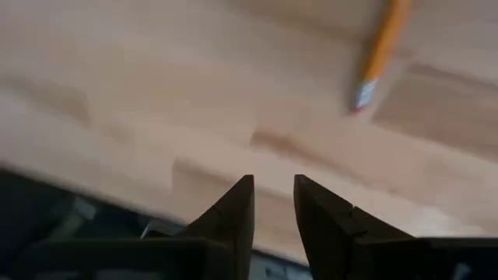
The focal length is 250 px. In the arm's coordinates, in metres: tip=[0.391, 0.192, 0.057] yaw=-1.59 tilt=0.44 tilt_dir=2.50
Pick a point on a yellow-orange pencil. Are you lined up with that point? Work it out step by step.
Yellow-orange pencil: at (397, 18)
Where the gripper would land: (297, 110)
Gap right in the picture ≈ 0.037 m
Gap up in the picture ≈ 0.054 m
Picture right, in the arm's axes = (cos(yaw), sin(yaw)) = (cos(-1.59), sin(-1.59)) = (-0.019, -1.000)
Picture up, in the arm's axes = (-sin(yaw), cos(yaw)) = (1.000, -0.019)
Move = gap right · picture right + gap up · picture up = 0.037 · (-0.019, -1.000) + 0.054 · (1.000, -0.019) = (0.053, -0.038) m
Target = tip + move = (0.391, 0.192) + (0.053, -0.038) = (0.444, 0.154) m
Distance to move = √(0.053² + (-0.038)²) = 0.065 m
Lined up (within 0.02 m)? 0.065 ≥ 0.02, so no
